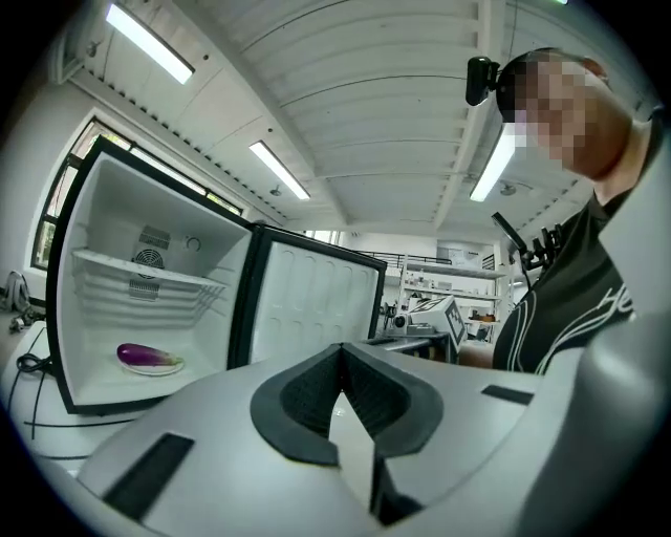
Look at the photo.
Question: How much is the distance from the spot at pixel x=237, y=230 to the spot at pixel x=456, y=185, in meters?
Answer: About 2.449 m.

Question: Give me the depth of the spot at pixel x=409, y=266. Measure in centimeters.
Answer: 267.6 cm or so.

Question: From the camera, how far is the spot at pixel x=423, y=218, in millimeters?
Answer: The depth is 3053 mm.

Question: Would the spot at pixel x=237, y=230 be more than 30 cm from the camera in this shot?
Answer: Yep.

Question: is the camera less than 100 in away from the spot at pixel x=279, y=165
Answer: Yep.

